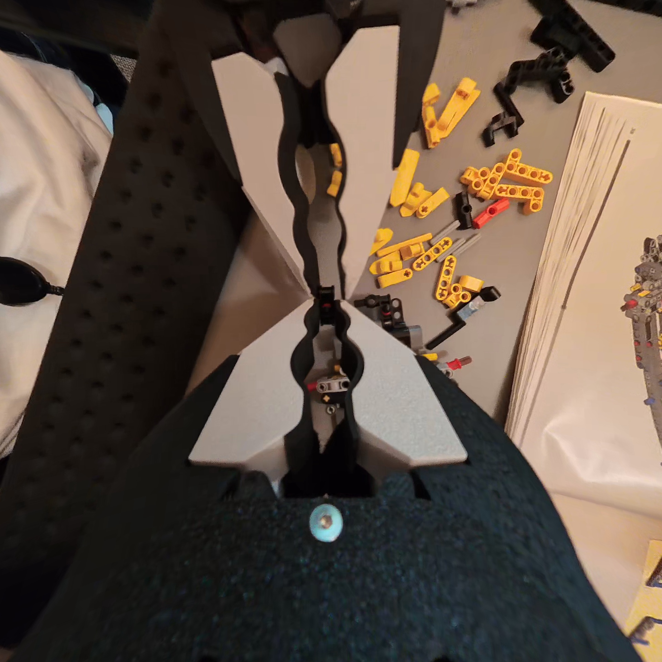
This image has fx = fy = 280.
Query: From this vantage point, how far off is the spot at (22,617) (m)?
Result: 0.206 m.
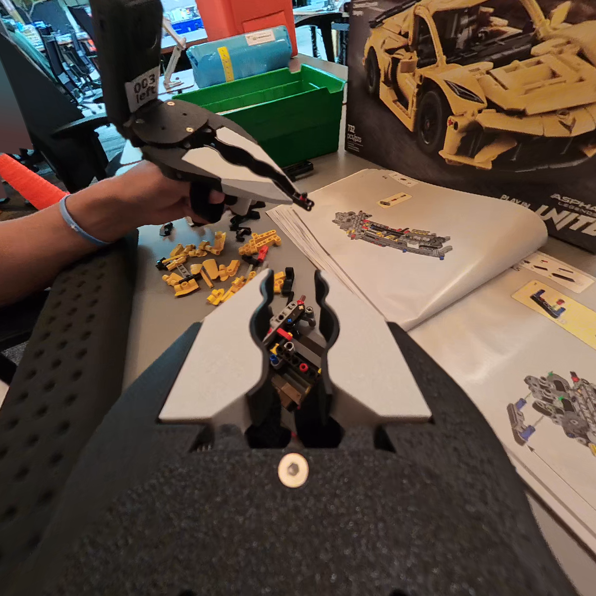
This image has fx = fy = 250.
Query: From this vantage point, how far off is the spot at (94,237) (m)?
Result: 0.303 m.
